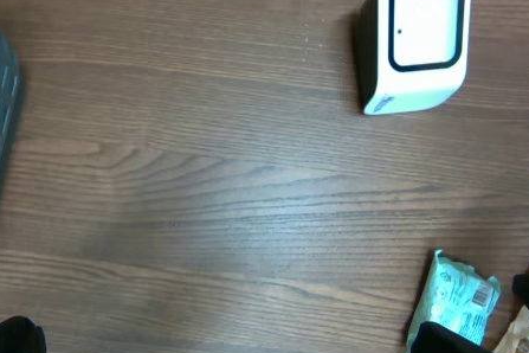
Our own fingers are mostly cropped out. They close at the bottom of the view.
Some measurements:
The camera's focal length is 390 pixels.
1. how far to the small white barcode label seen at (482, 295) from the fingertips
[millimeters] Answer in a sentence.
The small white barcode label seen at (482, 295) sits 405 mm from the gripper's fingertips.
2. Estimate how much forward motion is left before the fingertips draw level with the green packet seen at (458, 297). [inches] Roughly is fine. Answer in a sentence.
Along the gripper's pointing direction, the green packet seen at (458, 297) lies ahead of the fingertips by 9 in.
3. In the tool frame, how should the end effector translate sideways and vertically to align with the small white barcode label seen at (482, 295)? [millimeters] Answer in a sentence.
In the gripper's frame, pointing the fingers straight at the small white barcode label seen at (482, 295) calls for a shift of 266 mm right and 186 mm down.
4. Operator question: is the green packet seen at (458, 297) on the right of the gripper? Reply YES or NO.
YES
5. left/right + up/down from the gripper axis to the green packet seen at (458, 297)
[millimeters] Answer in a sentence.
Aligning the claw with the green packet seen at (458, 297) in the gripper's own frame takes 238 mm right and 185 mm down.
